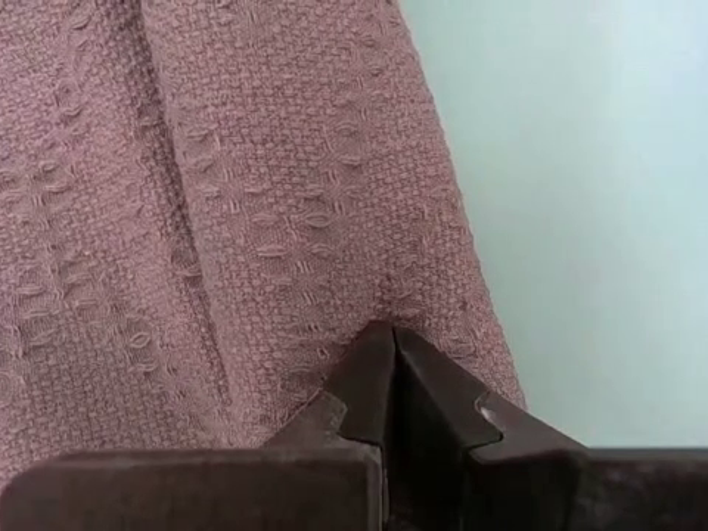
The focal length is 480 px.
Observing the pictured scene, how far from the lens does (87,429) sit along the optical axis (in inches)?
4.82

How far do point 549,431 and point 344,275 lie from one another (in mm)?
56

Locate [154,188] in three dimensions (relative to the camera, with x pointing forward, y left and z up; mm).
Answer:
(117, 49, 19)

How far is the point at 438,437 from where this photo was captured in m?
0.069

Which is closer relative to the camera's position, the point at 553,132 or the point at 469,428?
the point at 469,428

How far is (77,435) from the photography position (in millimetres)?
122

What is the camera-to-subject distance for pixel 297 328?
0.354ft

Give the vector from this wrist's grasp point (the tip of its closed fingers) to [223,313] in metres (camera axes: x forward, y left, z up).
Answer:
(0.002, 0.039, 0.009)

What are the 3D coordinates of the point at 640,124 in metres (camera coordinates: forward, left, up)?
(0.109, -0.065, 0.032)

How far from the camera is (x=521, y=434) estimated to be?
61mm

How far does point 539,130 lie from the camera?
0.361ft

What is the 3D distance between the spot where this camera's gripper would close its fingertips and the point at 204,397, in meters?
0.049

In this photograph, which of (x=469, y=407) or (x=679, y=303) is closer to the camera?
(x=469, y=407)

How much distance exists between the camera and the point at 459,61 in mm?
109

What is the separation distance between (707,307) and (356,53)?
0.100 m

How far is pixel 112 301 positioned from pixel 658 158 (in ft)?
0.447

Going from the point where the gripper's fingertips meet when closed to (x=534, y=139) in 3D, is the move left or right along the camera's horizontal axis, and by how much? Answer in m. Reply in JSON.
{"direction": "right", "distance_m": 0.033}

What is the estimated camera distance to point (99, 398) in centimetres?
12.2

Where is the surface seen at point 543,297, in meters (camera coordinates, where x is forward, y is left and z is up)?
(0.114, -0.045, -0.008)

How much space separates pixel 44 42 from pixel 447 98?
0.097 metres

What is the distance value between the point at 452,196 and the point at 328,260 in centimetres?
3.1

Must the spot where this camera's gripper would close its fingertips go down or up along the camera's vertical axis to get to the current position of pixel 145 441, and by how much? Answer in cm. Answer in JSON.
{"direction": "down", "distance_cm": 2.6}

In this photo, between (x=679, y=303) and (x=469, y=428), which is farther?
(x=679, y=303)

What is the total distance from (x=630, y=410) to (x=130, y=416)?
0.413 ft

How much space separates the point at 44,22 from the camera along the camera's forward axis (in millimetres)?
112
